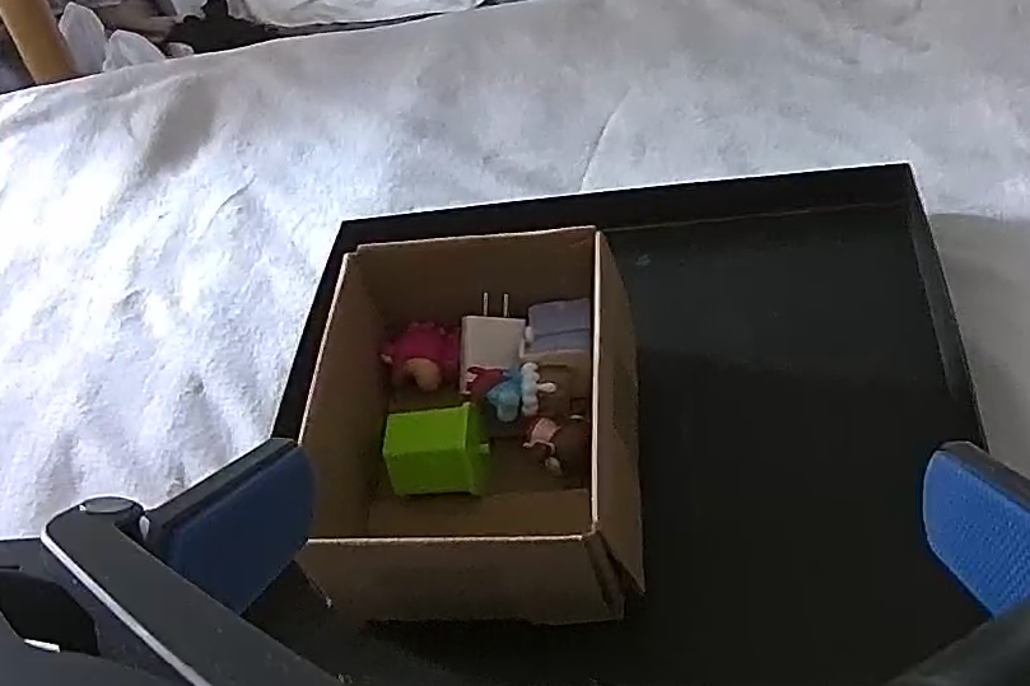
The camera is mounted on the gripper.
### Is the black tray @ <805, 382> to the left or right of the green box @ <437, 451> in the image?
right

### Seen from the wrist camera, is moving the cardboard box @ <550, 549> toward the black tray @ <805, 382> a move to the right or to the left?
right

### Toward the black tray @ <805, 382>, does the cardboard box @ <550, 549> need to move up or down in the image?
up

